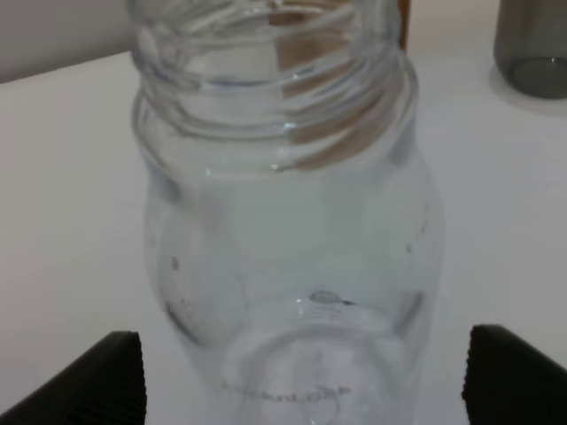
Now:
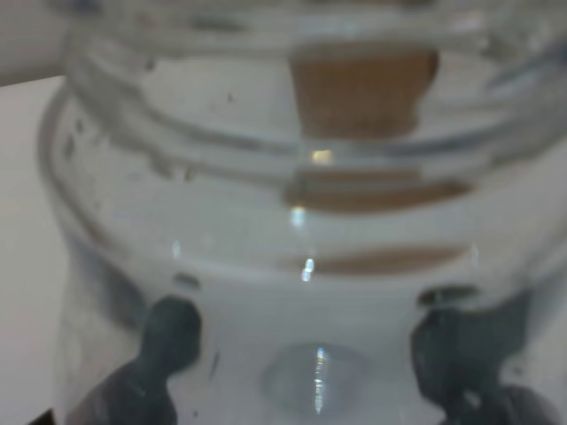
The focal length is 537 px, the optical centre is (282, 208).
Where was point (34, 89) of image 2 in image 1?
[60, 82]
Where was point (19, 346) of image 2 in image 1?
[84, 275]
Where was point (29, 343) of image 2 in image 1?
[91, 272]
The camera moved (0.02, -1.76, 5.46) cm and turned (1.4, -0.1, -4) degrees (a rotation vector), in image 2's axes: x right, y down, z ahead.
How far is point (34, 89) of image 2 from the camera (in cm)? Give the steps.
In image 1: (60, 82)
Lens distortion: small
Without the rotation = (60, 82) rotated by (-1.4, 0.1, 4) degrees = (71, 81)
Disparity in x = 71 - 34 = 37 px
Pixels from centre = 71 - 282 = -211 px
Depth = (focal length · move right - pixels from centre · move ahead) / disparity = (537 · 0.02 - (-211) · 5.46) / 37 = (10.74 - (-1152.06)) / 37 = 1162.8 / 37 = 31.4 cm
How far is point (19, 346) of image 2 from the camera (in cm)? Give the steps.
In image 1: (84, 275)
Lens distortion: small
Without the rotation = (84, 275) rotated by (-1.4, 0.1, 4) degrees = (80, 274)
Disparity in y = 274 - 346 = -72 px
Pixels from centre = 274 - 208 = 66 px
Depth = (focal length · move down - pixels from centre · move ahead) / disparity = (537 · (-1.76) - 66 · 5.46) / (-72) = (-945.12 - 360.36) / (-72) = -1305.48 / (-72) = 18.1 cm
